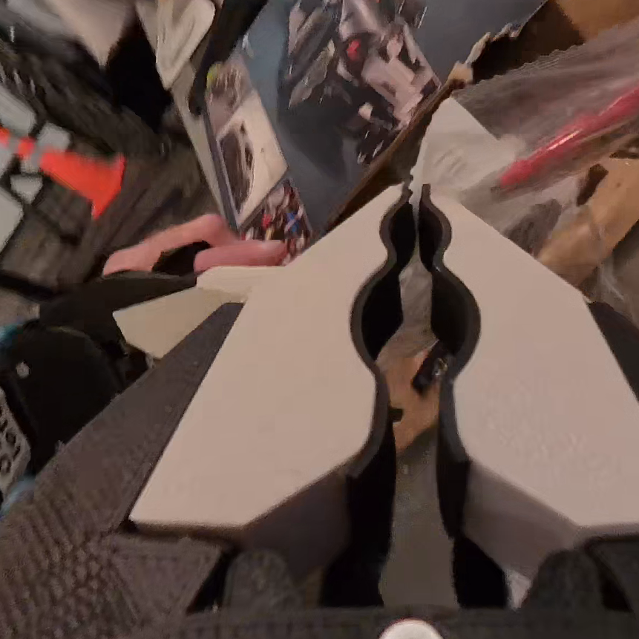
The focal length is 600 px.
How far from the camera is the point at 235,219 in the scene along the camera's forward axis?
1.547 ft

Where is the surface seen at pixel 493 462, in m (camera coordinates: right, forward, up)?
(0.021, 0.070, -0.016)

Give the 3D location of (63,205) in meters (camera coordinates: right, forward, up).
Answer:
(-1.690, 4.373, 0.832)

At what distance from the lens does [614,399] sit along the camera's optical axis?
0.245 ft

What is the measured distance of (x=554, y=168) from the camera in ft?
0.45

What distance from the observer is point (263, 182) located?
461 millimetres

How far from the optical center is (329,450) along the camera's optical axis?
7.4cm

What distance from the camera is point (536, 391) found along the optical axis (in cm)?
7.7

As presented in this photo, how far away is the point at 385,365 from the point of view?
0.37 meters

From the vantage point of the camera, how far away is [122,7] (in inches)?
83.23

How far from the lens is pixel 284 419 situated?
79mm

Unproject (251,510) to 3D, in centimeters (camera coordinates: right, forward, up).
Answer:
(-0.6, 7.0, -2.0)
